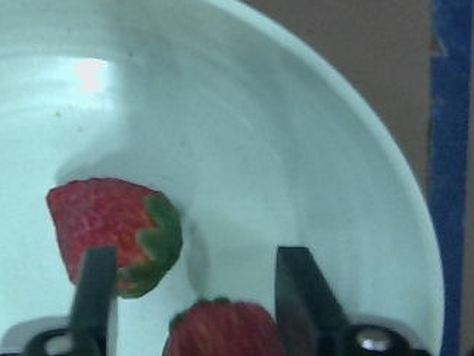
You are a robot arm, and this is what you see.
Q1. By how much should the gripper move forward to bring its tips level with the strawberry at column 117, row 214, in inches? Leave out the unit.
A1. 0.5

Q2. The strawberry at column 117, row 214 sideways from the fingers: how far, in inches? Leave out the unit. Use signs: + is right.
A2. -0.8

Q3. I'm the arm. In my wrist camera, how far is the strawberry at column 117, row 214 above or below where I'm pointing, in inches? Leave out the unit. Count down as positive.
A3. -0.6

